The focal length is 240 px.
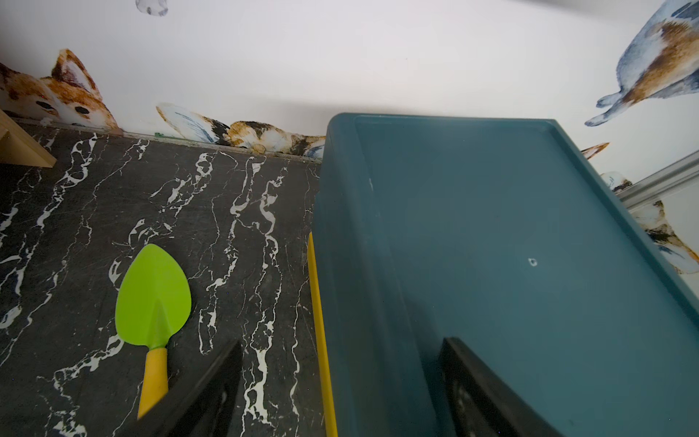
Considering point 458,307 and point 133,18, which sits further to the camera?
point 133,18

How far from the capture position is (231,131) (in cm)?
39.9

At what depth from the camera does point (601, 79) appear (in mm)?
347

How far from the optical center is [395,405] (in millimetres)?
82

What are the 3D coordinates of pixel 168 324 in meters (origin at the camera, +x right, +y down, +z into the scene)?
(-0.187, 0.113, 0.264)

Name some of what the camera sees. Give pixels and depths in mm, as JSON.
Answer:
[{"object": "green trowel", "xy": [153, 299], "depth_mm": 270}]

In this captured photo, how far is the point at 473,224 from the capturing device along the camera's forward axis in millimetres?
128

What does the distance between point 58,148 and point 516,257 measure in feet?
1.76

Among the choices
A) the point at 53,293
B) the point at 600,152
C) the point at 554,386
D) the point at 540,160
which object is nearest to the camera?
the point at 554,386

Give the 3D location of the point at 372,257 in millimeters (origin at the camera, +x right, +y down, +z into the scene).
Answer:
(13, 18, 106)

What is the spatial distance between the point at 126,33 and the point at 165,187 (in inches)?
6.81

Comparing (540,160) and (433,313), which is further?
(540,160)

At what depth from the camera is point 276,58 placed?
1.026 feet

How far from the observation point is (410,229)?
0.12 m

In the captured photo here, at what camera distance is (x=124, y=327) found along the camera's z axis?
254 millimetres

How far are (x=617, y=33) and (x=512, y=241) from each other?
376 mm

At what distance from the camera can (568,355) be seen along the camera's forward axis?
103 mm

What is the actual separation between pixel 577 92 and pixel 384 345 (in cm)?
48.1
